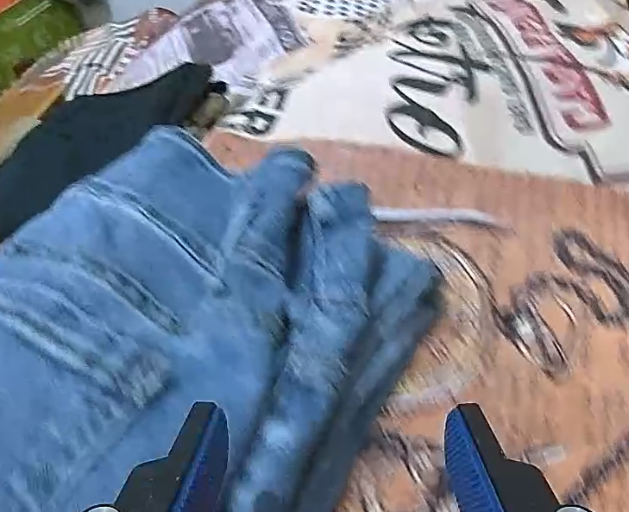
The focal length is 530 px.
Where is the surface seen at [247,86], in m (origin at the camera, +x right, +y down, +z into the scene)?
(-0.078, -0.196, 0.597)

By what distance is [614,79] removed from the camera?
37.8 centimetres

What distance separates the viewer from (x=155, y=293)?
0.639ft

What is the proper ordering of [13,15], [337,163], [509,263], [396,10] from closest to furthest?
[509,263], [337,163], [396,10], [13,15]

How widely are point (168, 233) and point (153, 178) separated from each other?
39 millimetres

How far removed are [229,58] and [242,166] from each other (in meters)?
0.327

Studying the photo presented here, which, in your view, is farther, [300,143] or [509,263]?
[300,143]

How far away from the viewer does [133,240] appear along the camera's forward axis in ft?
0.688

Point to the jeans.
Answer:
(105, 338)

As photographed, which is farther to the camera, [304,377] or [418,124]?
[418,124]

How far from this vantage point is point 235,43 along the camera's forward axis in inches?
25.87

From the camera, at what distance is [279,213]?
0.728ft

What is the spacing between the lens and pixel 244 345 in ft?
0.595

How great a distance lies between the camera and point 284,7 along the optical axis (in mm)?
661

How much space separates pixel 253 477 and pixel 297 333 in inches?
2.26

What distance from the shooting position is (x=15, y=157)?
50.2 cm

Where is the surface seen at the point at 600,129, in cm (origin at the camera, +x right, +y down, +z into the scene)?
(21.4, -9.9, 35.5)

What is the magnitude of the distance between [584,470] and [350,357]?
0.118 meters
